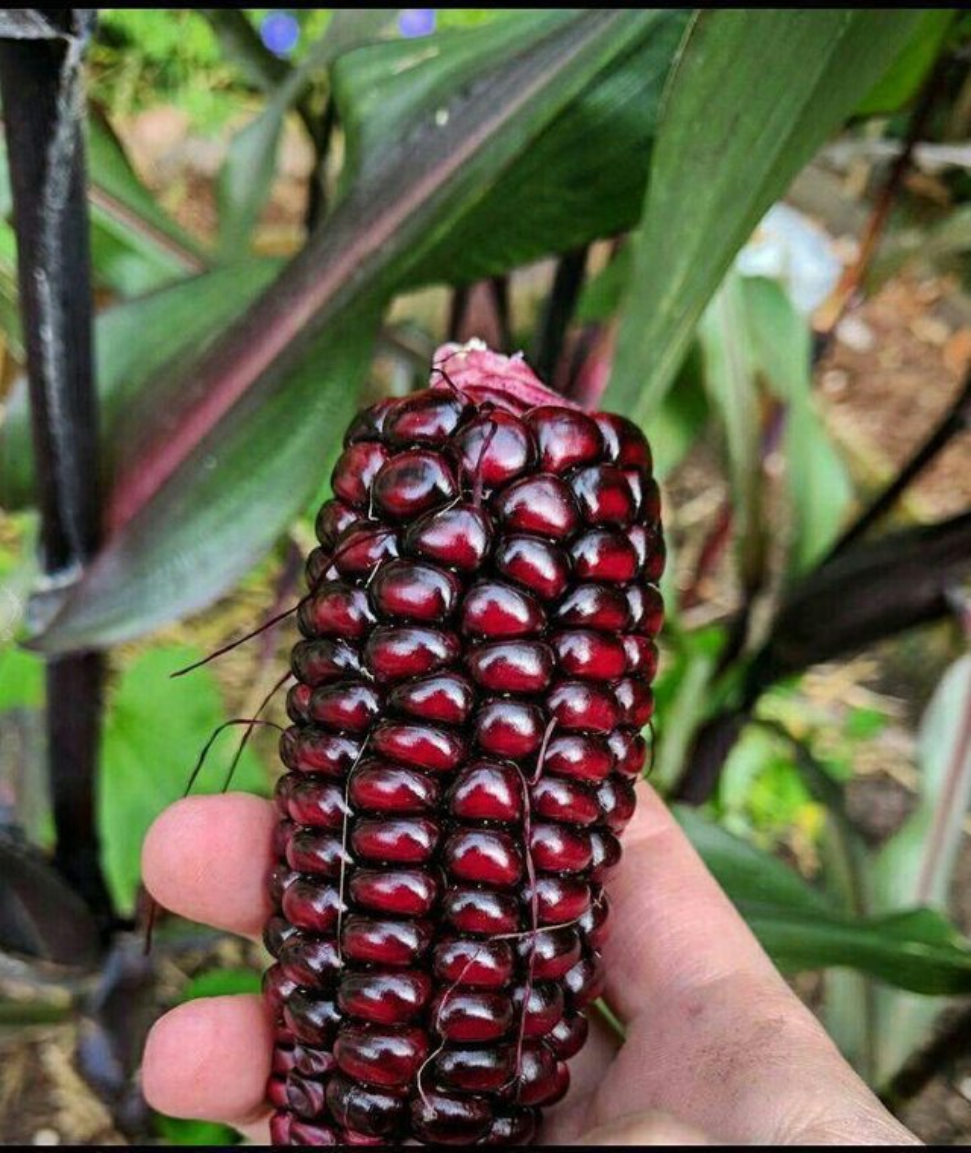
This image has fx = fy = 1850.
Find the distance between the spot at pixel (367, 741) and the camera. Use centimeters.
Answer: I'd estimate 26.0 centimeters.
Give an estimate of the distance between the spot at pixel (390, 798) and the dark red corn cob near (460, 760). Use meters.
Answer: The distance is about 0.011 meters.
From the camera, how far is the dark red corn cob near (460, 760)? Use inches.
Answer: It's 10.2 inches away.
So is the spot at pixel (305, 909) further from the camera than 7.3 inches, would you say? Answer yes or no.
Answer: Yes.
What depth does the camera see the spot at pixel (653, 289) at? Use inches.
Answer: 11.2 inches or so.
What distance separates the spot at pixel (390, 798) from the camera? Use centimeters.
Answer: The depth is 25.6 centimeters.
